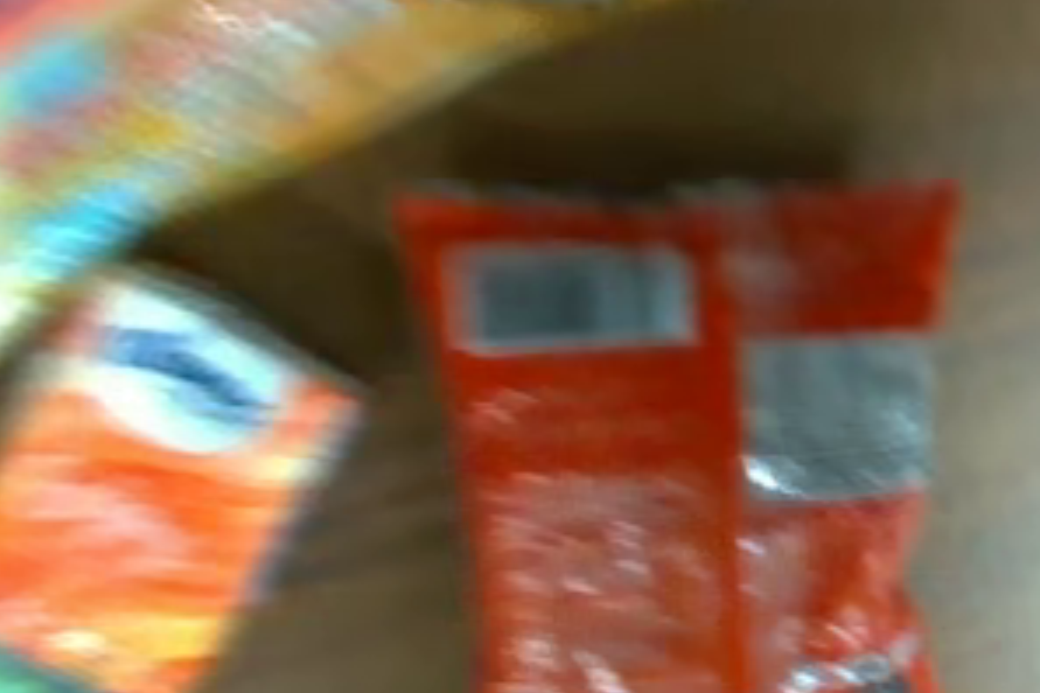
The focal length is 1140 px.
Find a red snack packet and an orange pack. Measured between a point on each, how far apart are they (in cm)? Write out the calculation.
Red snack packet: at (684, 344), depth ≈ 21.5 cm
Orange pack: at (162, 449), depth ≈ 21.5 cm
Offset in the image plane ≈ 10.1 cm
Depth offset = 21.5 - 21.5 = 0.0 cm
Total distance = √(offset in the image plane² + depth offset²) = √(10.1² + 0.0²) = 10.1 cm
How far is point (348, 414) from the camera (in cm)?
24.3
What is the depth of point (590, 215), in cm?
22.5
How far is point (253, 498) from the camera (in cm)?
21.9
